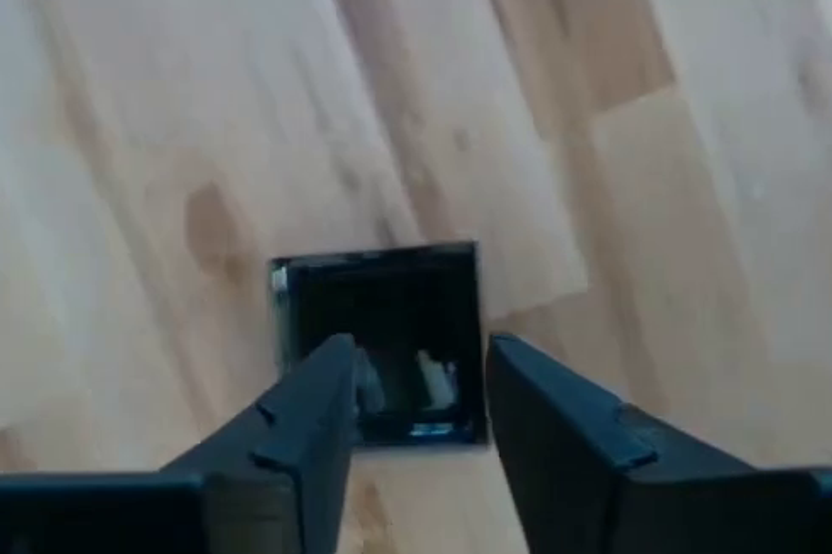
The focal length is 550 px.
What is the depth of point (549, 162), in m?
0.172
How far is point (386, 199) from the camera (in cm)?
17.8
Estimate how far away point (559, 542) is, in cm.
7.3
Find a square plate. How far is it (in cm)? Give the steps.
Position in the image: (381, 337)
Edge pixels: (372, 250), (388, 447)
Size in the image = sqrt((388 - 372)^2 + (447 - 250)^2) = 198 px
Real size: about 6.0 cm
Depth = focal length * real size / size in the image = 550 * 6.0 / 198 = 16.7 cm
